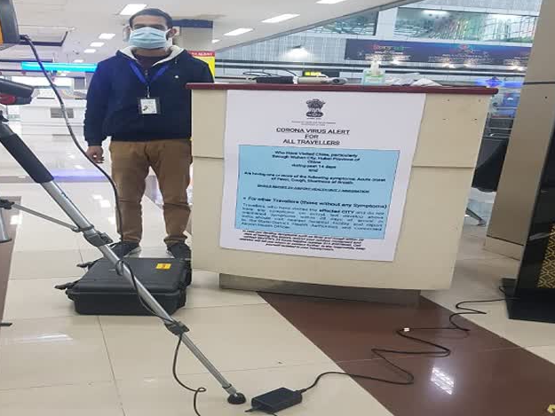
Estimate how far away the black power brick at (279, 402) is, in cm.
134.3
